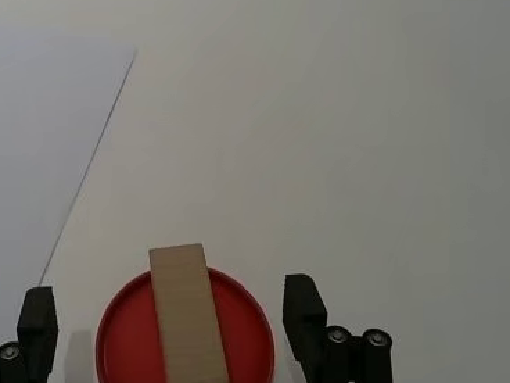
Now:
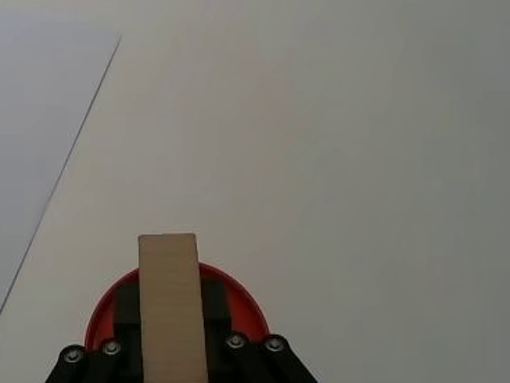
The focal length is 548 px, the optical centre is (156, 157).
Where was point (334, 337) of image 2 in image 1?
hidden
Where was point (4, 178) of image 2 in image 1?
[27, 188]
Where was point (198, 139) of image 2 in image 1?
[213, 149]
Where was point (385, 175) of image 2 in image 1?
[395, 183]
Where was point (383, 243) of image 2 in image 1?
[392, 249]
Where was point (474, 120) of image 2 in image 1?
[481, 128]
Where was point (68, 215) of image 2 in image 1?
[89, 224]
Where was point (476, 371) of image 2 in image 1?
[483, 373]
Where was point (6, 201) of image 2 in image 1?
[29, 210]
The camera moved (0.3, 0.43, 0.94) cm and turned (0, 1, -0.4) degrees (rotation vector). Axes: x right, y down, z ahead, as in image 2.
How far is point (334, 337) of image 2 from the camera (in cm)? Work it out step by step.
Same point in image 1: hidden, so can't triangulate
Depth by eye ≈ 19.5 cm
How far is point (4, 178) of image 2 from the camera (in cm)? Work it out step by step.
Same point in image 1: (27, 188)
Lens distortion: small
Without the rotation = (27, 188) rotated by (0, -1, 0.4) degrees = (17, 187)
Disparity in x = 17 − 4 = 13 px
Pixels from centre = 17 − 156 = -139 px
Depth = (focal length × move right − pixels from centre × move ahead) / disparity = (548 × 0.3 − (-139) × 0.94) / 13 = (164.4 − (-130.66)) / 13 = 295.06 / 13 = 22.7 cm
